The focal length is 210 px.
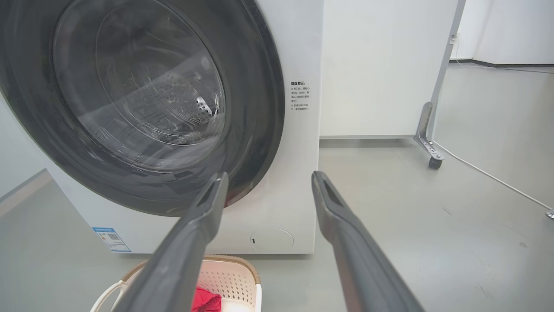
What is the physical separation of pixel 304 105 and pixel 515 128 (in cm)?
155.3

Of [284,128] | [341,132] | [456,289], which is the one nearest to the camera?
[284,128]

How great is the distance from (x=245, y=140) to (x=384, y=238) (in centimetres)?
53.8

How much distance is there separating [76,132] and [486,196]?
48.12 inches

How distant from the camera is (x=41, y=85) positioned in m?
0.355

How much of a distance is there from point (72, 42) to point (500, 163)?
145.2 cm

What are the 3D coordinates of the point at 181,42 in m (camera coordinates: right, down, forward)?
(-0.153, -0.209, 0.340)

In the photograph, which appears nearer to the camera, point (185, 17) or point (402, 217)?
point (185, 17)

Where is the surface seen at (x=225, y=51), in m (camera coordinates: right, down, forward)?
(-0.075, -0.179, 0.316)

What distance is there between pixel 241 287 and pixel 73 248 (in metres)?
0.657

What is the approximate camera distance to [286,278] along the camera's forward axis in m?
0.568

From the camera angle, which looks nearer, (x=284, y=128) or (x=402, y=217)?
(x=284, y=128)

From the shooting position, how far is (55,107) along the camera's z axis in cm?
38.0

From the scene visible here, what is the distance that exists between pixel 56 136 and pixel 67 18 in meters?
0.219

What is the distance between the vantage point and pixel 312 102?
36.5 centimetres

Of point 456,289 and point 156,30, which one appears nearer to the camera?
point 156,30

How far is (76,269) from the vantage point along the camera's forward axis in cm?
63.4

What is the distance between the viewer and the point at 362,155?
1.085 meters

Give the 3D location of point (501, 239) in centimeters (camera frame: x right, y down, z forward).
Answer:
(67.0, 20.0, 60.5)

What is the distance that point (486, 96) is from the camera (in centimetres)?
164.8

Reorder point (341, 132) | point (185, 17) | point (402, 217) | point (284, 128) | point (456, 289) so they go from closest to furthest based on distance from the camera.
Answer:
point (185, 17) < point (284, 128) < point (456, 289) < point (402, 217) < point (341, 132)

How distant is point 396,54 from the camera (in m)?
0.851

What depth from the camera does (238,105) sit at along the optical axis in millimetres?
356
